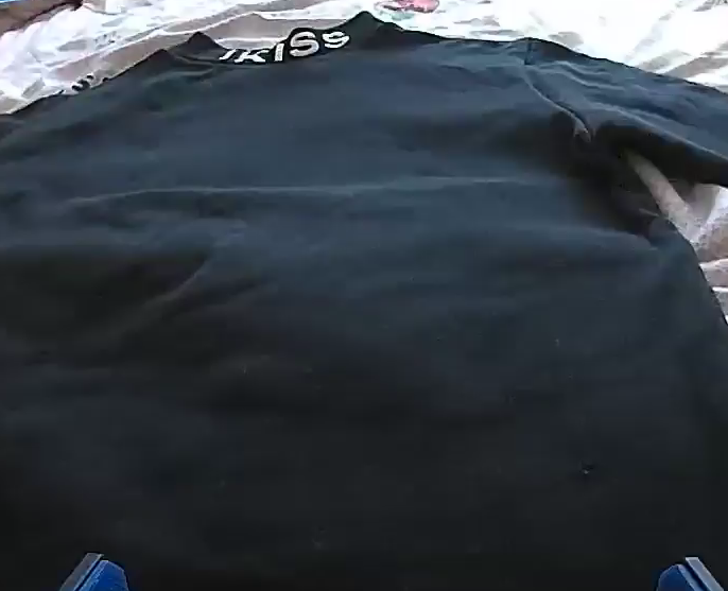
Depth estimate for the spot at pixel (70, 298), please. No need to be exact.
0.24 meters, roughly.
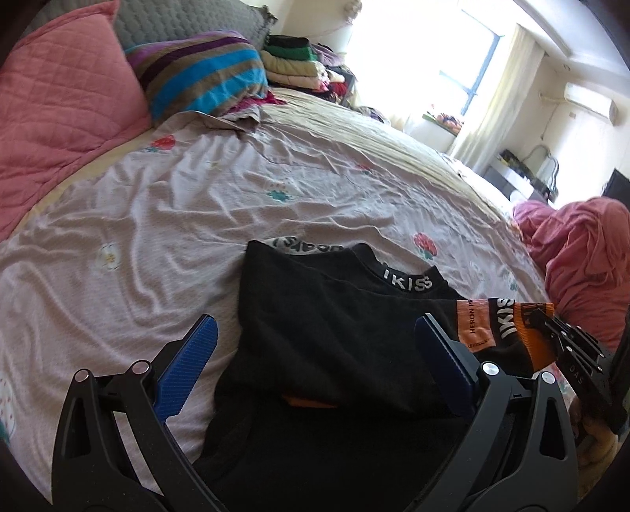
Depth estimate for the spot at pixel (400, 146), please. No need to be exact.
1.07 meters, roughly.
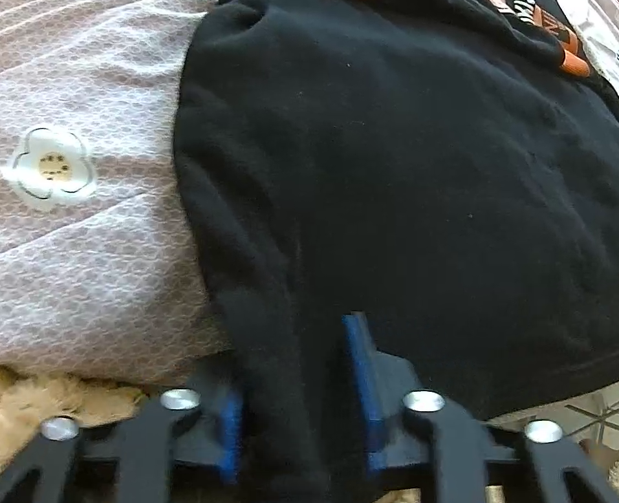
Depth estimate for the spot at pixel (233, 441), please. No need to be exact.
0.07 meters, roughly.
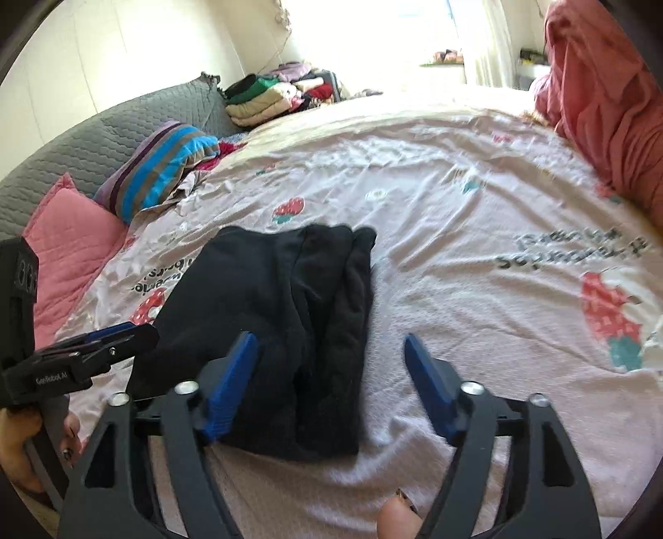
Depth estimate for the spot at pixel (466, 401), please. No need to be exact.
0.06 meters, roughly.
